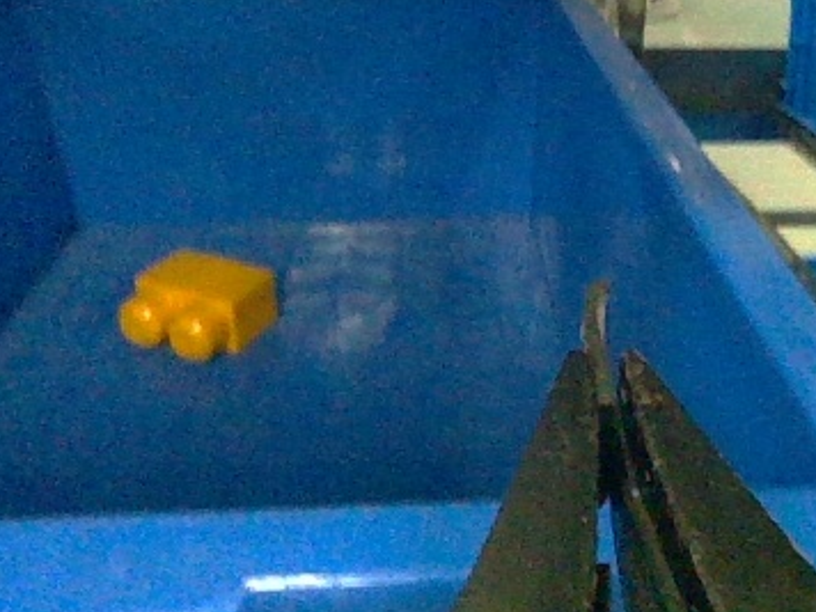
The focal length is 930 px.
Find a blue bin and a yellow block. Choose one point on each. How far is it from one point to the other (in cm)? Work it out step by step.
Blue bin: at (338, 574), depth ≈ 13.4 cm
Yellow block: at (198, 301), depth ≈ 48.6 cm
Difference in the image plane ≈ 14.4 cm
Depth difference = 48.6 - 13.4 = 35.2 cm
Total distance = sqrt(difference in the image plane^2 + depth difference^2) = sqrt(14.4^2 + 35.2^2) = 38.0 cm
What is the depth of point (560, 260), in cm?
49.6
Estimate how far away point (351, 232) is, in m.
0.612
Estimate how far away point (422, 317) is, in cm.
52.5
